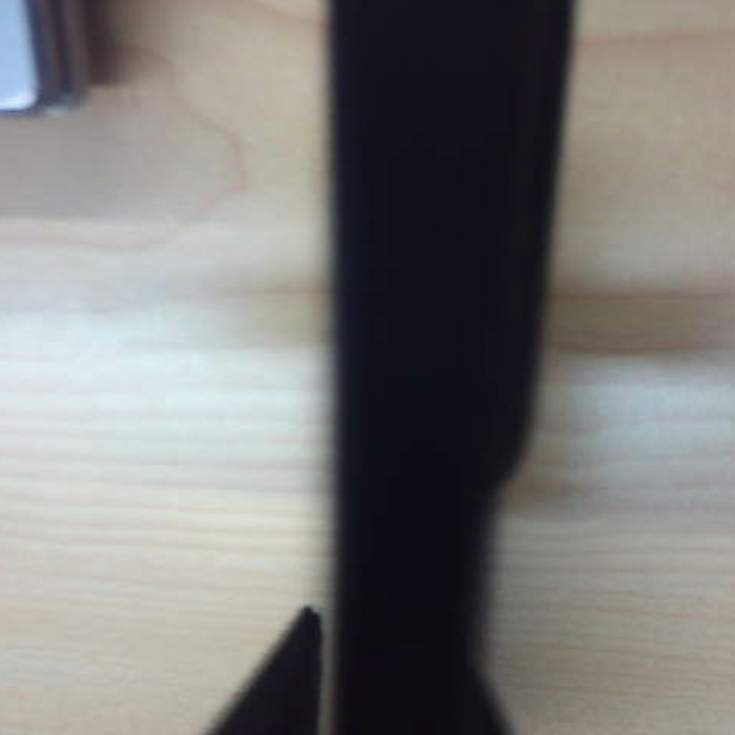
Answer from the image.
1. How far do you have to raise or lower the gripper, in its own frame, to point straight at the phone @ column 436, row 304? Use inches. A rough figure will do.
1in up.
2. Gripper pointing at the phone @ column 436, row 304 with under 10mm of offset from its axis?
no
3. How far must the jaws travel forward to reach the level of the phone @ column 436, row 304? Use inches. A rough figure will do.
2in forward.
